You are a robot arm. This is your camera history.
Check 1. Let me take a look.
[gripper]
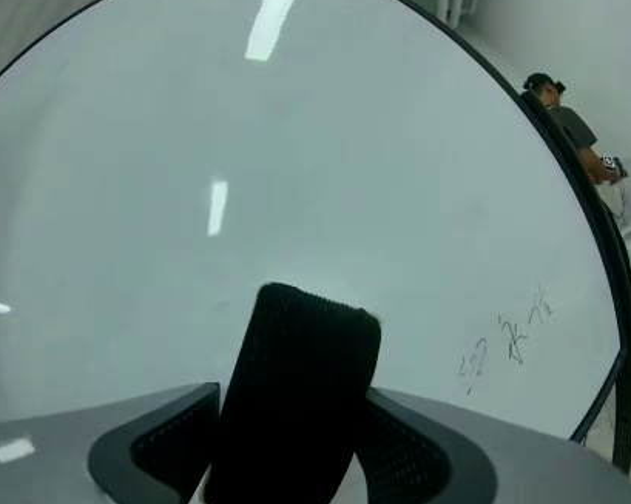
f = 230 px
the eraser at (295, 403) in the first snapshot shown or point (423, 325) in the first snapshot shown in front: eraser at (295, 403) in the first snapshot shown
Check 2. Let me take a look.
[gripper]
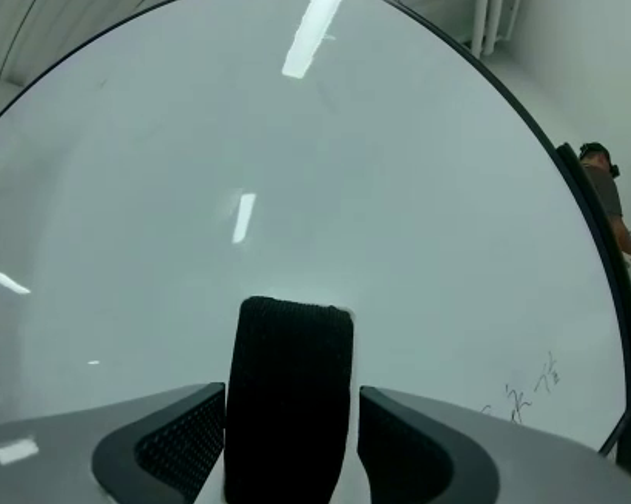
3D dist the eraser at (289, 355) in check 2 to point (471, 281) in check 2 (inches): 5
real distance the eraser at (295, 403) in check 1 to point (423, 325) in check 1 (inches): 3
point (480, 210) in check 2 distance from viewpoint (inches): 7
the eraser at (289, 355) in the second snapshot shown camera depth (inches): 4
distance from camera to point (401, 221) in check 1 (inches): 5
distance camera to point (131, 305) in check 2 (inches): 5
